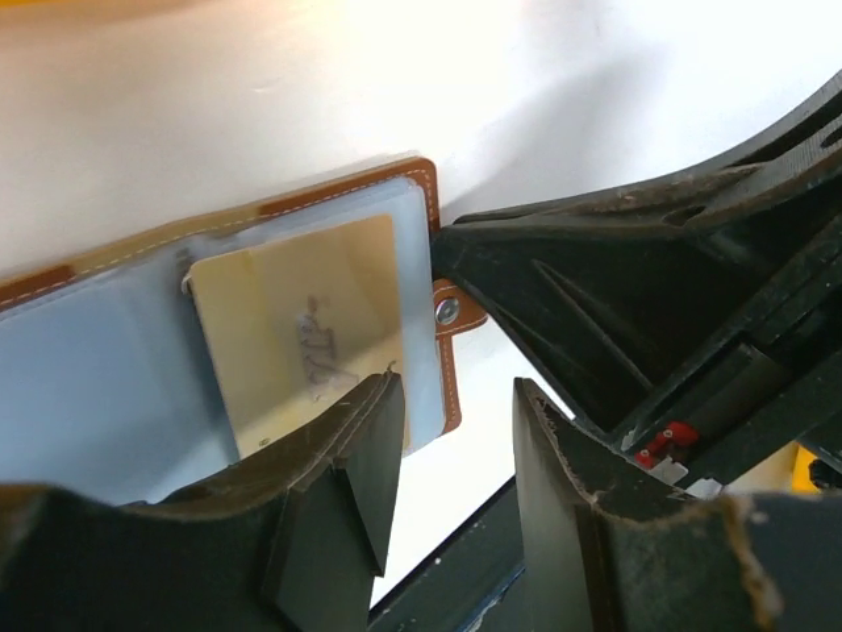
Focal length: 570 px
### Between saying the card holder at (65, 394) is on the photo's right and saying it is on the photo's left, which is accurate, the first or the second?
the second

### If you faced the camera, which of your ears, right or left, would be farther from the card holder at (65, 394)?
left

